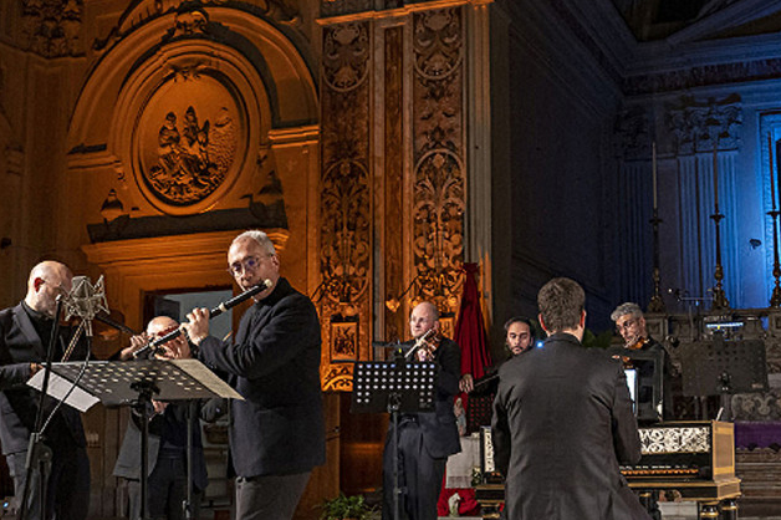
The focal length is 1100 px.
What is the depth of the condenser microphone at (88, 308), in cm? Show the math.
Edges: (86, 276), (86, 335)
Actual size parallel to the image plane ≈ 25.8 cm
Apparent size = 335 − 276 = 59 px
Distance from the camera = focal length × actual size ÷ apparent size = 1100 × 25.8 ÷ 59 = 481.0 cm
